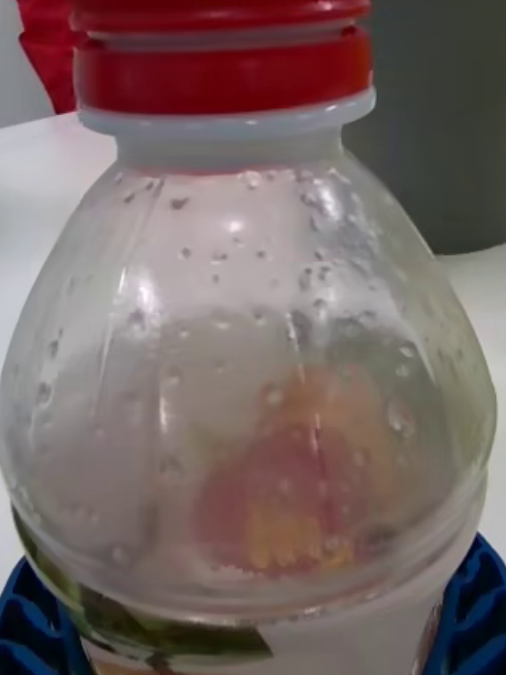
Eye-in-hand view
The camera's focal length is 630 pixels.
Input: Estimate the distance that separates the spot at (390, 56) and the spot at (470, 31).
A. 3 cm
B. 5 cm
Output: B
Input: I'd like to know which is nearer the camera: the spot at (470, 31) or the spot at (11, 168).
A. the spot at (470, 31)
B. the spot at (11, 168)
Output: A
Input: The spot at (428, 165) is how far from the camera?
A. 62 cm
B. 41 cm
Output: B
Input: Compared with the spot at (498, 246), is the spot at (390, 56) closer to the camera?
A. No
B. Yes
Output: B
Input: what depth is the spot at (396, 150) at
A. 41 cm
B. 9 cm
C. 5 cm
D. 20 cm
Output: A
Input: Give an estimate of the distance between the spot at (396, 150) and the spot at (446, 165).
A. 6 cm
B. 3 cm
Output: B
